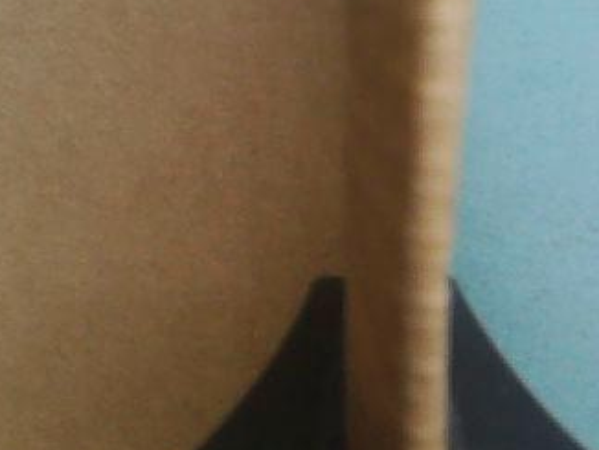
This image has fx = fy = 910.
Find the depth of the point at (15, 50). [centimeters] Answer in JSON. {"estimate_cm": 15.9}
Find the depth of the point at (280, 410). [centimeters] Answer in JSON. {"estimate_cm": 8.9}
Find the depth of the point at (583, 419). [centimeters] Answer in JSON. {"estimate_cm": 34.2}
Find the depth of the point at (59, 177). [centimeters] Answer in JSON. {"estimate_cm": 16.6}
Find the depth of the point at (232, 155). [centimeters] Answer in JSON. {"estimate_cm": 16.4}
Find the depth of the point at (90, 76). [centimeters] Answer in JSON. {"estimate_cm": 16.1}
